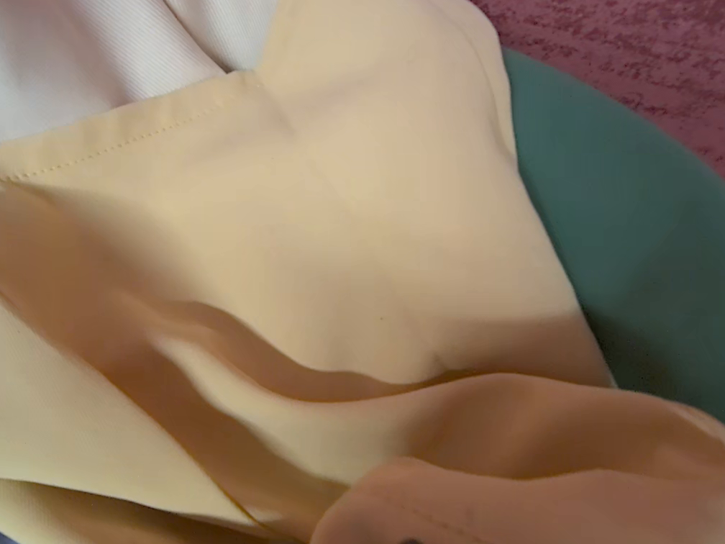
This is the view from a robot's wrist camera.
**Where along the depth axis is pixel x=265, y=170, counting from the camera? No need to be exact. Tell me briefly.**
It's about 21cm away.

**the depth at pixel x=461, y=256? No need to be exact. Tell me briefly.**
About 18cm from the camera.

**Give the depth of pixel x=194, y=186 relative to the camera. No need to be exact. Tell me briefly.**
Somewhere near 21cm.

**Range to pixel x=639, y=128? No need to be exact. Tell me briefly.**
It's 19cm away.

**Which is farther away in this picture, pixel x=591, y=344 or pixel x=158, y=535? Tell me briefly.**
I'd go with pixel x=591, y=344.

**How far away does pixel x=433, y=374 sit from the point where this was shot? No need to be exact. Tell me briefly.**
Its depth is about 18cm.

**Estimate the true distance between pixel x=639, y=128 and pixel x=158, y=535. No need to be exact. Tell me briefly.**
That's roughly 21cm.

